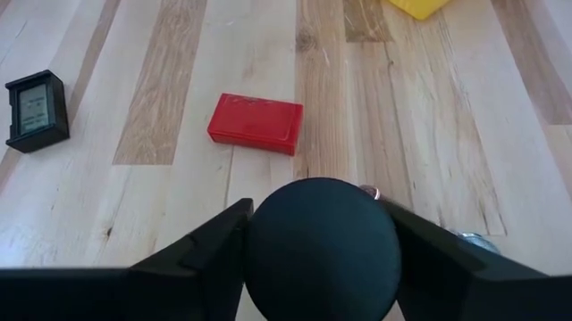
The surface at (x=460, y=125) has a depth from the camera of 20.9 centimetres.
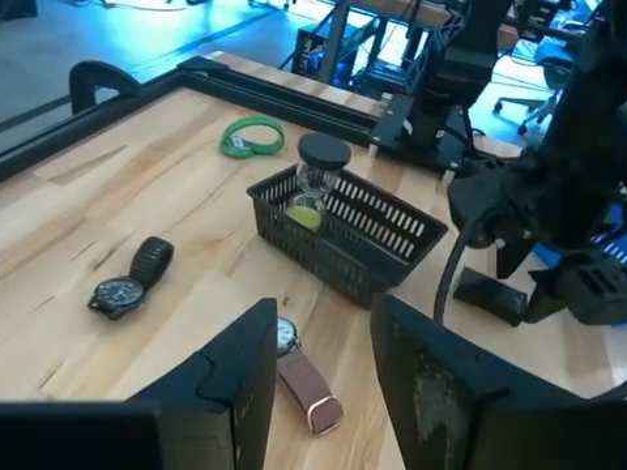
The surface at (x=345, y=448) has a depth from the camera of 27.2 centimetres.
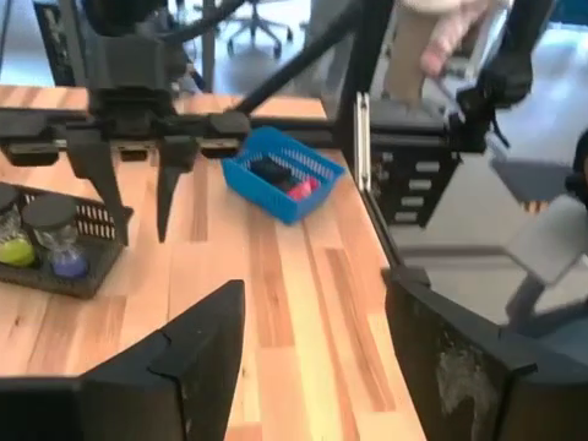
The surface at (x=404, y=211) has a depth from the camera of 81.2 centimetres.
